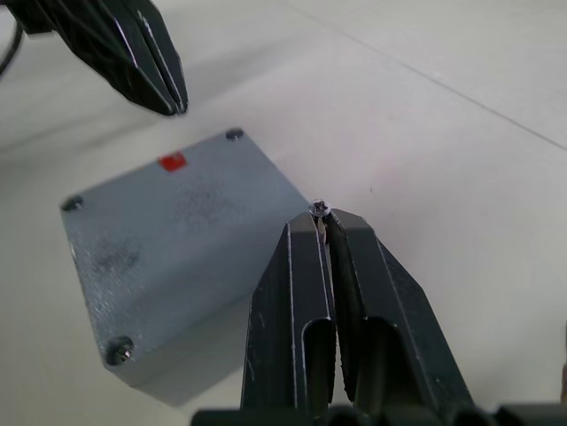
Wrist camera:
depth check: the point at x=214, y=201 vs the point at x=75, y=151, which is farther the point at x=75, y=151
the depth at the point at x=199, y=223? 0.118 metres
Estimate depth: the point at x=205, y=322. 0.099 metres
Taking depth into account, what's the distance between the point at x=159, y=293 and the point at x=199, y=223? 0.026 metres
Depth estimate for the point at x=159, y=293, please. 0.103 metres
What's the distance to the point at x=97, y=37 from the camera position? 0.114 metres
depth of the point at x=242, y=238 0.114 metres
